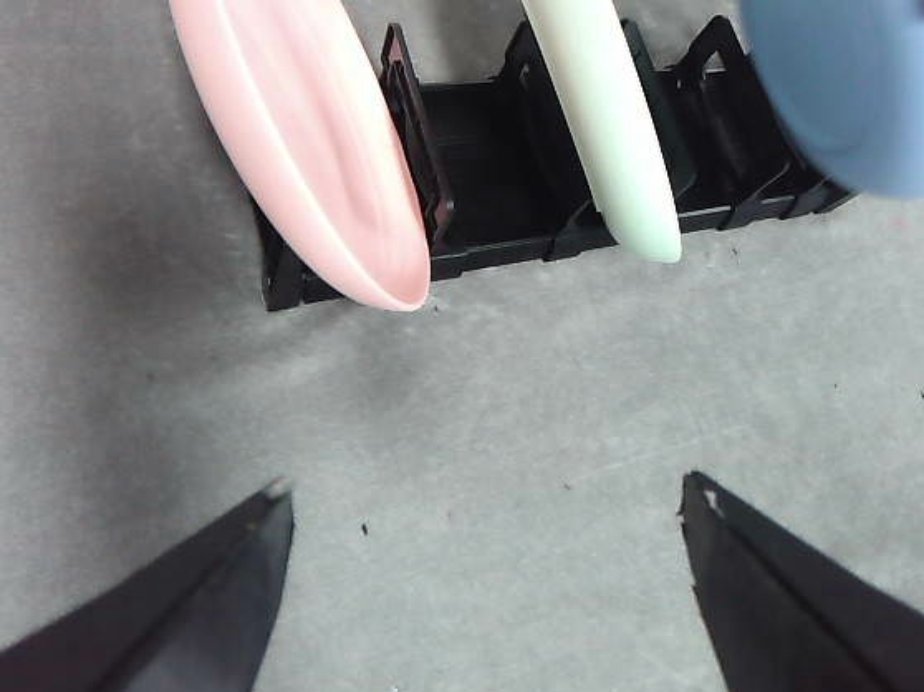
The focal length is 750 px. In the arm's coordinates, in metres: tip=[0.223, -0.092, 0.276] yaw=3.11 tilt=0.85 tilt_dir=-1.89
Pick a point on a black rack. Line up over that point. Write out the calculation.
Black rack: at (504, 194)
Where the gripper would land: (322, 615)
Offset right in the image ≈ 0.080 m
Offset up in the image ≈ 0.228 m
Image right, in the arm's axes = (cos(yaw), sin(yaw)) = (cos(3.11), sin(3.11)) = (-1.000, 0.032)
Image up, in the arm's axes = (-sin(yaw), cos(yaw)) = (-0.032, -1.000)
Move = offset right * image right + offset up * image up = 0.080 * (-1.000, 0.032) + 0.228 * (-0.032, -1.000) = (-0.087, -0.225) m
Target = tip + move = (0.223, -0.092) + (-0.087, -0.225) = (0.136, -0.317) m
Length of the move = sqrt((-0.087)^2 + (-0.225)^2) = 0.241 m
Lined up before moving (within 0.02 m)? 0.241 >= 0.02, so no
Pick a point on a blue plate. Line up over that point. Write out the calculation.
Blue plate: at (880, 86)
Where the gripper would land: (322, 615)
Offset right in the image ≈ 0.214 m
Offset up in the image ≈ 0.219 m
Image right, in the arm's axes = (cos(yaw), sin(yaw)) = (cos(3.11), sin(3.11)) = (-1.000, 0.032)
Image up, in the arm's axes = (-sin(yaw), cos(yaw)) = (-0.032, -1.000)
Move = offset right * image right + offset up * image up = 0.214 * (-1.000, 0.032) + 0.219 * (-0.032, -1.000) = (-0.221, -0.212) m
Target = tip + move = (0.223, -0.092) + (-0.221, -0.212) = (0.002, -0.304) m
Length of the move = sqrt((-0.221)^2 + (-0.212)^2) = 0.306 m
Lined up before moving (within 0.02 m)? 0.306 >= 0.02, so no
